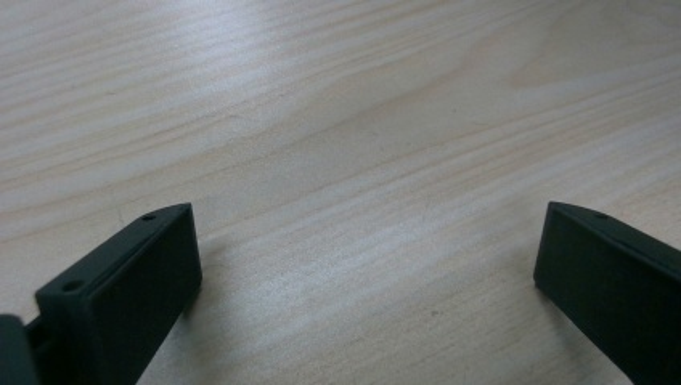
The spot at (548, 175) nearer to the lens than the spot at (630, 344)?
nope
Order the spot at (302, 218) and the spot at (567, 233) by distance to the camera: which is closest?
the spot at (567, 233)
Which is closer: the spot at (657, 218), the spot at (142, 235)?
the spot at (142, 235)
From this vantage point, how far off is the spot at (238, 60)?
13.5 cm
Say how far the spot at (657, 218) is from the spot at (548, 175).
3.3 cm
